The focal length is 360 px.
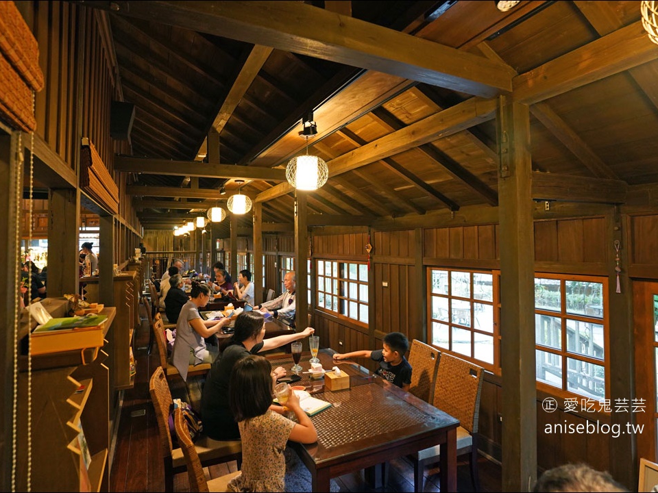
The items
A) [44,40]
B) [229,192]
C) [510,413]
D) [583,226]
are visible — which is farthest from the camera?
[229,192]

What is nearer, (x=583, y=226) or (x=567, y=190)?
(x=567, y=190)

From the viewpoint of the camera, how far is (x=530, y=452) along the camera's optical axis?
1795 millimetres

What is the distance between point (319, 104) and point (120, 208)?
3.12 metres

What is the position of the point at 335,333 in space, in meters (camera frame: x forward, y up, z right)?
(6.77, -1.64, 0.13)

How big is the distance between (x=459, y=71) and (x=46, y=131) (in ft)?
6.04

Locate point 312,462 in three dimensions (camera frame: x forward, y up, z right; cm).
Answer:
(167, -101, -8)

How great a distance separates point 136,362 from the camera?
211 inches

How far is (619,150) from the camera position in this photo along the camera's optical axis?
2.21 m

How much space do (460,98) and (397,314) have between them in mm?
3298

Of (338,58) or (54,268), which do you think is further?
(54,268)

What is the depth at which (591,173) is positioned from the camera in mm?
2509

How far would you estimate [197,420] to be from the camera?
2.34 meters

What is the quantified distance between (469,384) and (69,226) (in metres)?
2.73

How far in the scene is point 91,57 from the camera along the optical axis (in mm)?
2492

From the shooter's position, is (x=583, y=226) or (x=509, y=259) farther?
(x=583, y=226)

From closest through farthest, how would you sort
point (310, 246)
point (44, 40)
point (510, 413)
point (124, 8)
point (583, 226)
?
point (124, 8) → point (44, 40) → point (510, 413) → point (583, 226) → point (310, 246)

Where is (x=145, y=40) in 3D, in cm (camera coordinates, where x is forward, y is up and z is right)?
(308, 177, -157)

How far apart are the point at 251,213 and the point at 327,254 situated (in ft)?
8.18

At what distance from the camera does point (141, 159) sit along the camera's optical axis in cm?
380

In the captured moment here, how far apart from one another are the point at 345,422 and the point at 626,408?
2.14 m

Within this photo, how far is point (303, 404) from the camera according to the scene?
224 centimetres

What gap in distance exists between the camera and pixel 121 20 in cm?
292
